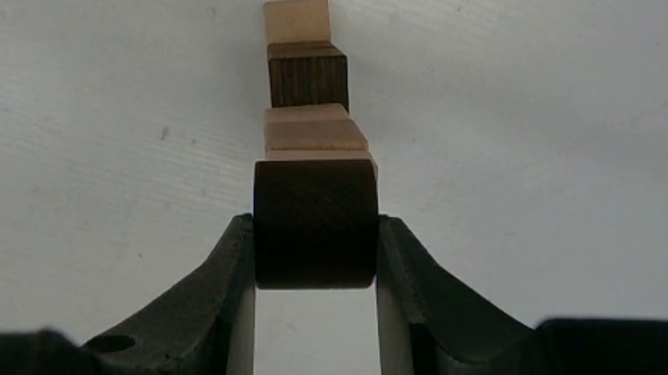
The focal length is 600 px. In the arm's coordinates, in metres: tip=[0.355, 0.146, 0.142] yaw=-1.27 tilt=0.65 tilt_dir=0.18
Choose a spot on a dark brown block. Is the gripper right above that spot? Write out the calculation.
Dark brown block: pixel (315, 222)
Spot straight below the gripper: (323, 214)
Error right in the picture ~ -0.003 m
Error up in the picture ~ 0.001 m
Picture right, in the arm's axes = (cos(yaw), sin(yaw)) = (cos(-1.27), sin(-1.27)) = (0.296, -0.955)
Picture up, in the arm's axes = (-sin(yaw), cos(yaw)) = (0.955, 0.296)
Move = error right * picture right + error up * picture up = -0.003 * (0.296, -0.955) + 0.001 * (0.955, 0.296) = (0.000, 0.003) m
New position = tip + move = (0.355, 0.146) + (0.000, 0.003) = (0.355, 0.149) m
Distance to move = sqrt(0.000**2 + 0.003**2) = 0.003 m
Lined up (within 0.02 m)? 0.003 < 0.02, so yes
